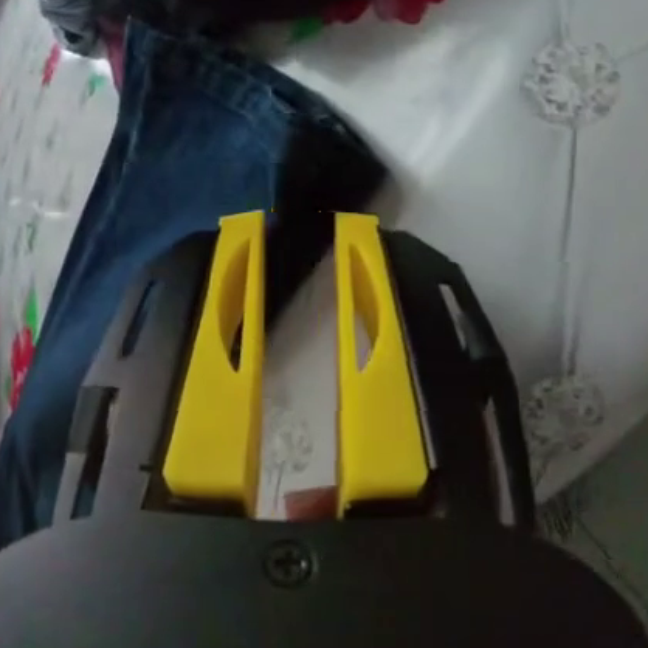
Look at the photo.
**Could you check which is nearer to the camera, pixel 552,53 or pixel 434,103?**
pixel 552,53

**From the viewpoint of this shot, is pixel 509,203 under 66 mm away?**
no

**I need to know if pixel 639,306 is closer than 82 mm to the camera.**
no

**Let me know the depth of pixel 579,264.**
roughly 136 mm

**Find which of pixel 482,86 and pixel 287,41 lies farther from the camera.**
pixel 287,41

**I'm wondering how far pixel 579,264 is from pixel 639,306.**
roughly 25 mm

